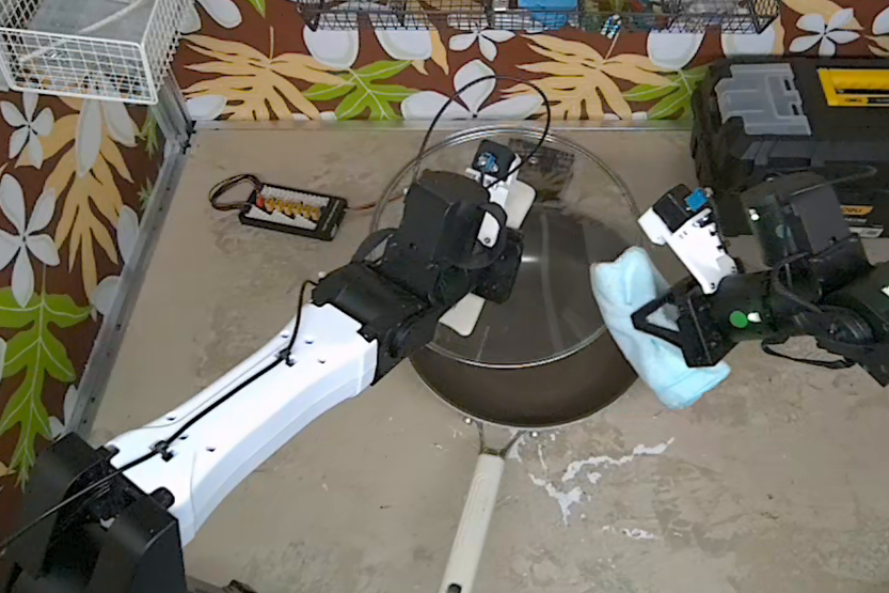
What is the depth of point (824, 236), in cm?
58.0
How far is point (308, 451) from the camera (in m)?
0.905
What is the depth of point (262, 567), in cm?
82.7
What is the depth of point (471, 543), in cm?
73.5
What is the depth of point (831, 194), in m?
0.580
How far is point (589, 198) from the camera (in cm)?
112.9
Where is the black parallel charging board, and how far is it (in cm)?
(274, 206), 110.8 cm
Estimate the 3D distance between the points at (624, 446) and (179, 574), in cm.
57.0
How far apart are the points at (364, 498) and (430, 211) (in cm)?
43.0
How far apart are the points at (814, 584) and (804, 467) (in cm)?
12.6
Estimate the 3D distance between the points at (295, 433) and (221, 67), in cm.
81.0
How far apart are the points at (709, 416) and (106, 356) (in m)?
0.785
